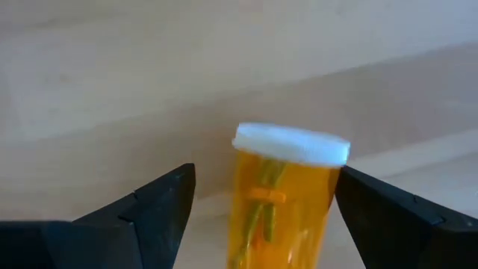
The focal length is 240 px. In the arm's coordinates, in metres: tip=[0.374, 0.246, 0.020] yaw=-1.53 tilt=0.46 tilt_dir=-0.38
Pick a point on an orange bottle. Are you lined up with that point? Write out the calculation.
Orange bottle: at (282, 202)
Going straight down, the gripper lands at: (263, 178)
Error right in the picture ~ 0.007 m
Error up in the picture ~ -0.009 m
Picture right, in the arm's axes = (cos(yaw), sin(yaw)) = (cos(-1.53), sin(-1.53)) = (0.041, -0.999)
Picture up, in the arm's axes = (-sin(yaw), cos(yaw)) = (0.999, 0.041)
Move = error right * picture right + error up * picture up = 0.007 * (0.041, -0.999) + (-0.009) * (0.999, 0.041) = (-0.009, -0.007) m
New position = tip + move = (0.374, 0.246) + (-0.009, -0.007) = (0.365, 0.239) m
Distance to move = sqrt((-0.009)**2 + (-0.007)**2) = 0.011 m
Lined up (within 0.02 m)? 0.011 < 0.02, so yes
